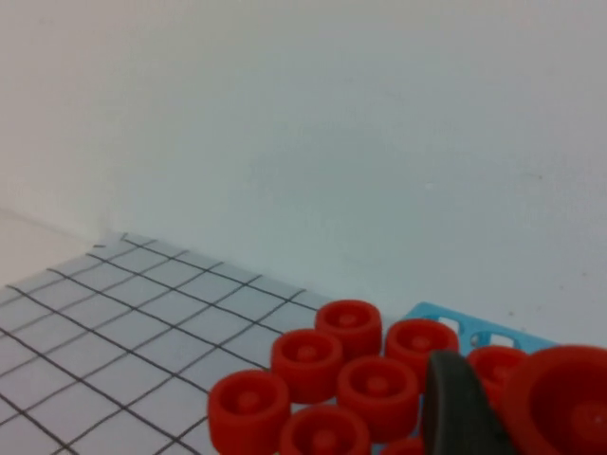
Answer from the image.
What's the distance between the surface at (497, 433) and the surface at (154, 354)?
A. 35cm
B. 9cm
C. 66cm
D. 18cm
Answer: A
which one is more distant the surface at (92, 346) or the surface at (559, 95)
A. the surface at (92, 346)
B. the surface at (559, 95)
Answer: A
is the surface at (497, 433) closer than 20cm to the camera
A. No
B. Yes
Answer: B
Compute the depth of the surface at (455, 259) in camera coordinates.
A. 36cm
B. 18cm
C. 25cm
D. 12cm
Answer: A
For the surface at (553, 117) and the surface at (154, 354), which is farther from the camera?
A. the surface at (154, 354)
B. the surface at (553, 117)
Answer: A
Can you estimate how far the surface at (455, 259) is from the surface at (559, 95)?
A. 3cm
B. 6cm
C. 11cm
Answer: C
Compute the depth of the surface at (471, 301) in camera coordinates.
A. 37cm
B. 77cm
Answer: A
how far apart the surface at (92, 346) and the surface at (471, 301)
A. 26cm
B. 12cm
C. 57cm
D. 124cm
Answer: A
